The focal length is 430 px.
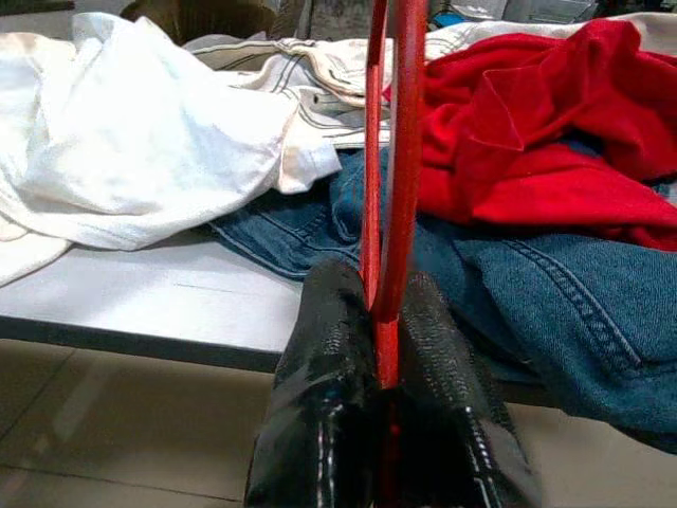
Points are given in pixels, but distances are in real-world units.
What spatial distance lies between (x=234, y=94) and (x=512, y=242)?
192 millimetres

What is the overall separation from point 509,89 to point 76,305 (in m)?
0.27

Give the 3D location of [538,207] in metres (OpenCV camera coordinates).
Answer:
(0.093, -0.019, 0.197)

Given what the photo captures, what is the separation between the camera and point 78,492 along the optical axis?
2.759 feet

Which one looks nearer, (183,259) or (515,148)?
(515,148)

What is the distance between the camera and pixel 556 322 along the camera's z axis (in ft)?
0.56

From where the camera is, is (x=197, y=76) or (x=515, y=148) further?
(x=197, y=76)

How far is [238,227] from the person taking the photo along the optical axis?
0.27 metres

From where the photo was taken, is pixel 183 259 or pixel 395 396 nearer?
pixel 395 396

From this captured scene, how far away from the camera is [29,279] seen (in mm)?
229

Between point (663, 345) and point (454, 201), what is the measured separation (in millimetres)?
106

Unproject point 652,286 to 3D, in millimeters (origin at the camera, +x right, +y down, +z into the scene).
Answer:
(130, 16, 175)

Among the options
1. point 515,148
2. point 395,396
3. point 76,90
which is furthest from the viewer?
point 76,90

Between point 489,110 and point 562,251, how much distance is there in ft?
0.28

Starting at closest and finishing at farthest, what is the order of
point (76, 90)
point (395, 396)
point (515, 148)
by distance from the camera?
point (395, 396) → point (515, 148) → point (76, 90)

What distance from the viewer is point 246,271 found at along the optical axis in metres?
0.26

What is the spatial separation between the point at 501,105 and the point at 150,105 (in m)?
0.20

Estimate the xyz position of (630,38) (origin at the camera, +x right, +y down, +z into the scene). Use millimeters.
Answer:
(158, -113, 228)

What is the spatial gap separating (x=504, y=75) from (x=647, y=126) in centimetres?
8.4

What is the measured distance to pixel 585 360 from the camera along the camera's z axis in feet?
0.55

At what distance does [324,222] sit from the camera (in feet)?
0.93

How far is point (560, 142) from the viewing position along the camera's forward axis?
235 millimetres

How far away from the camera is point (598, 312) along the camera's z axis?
0.17 metres
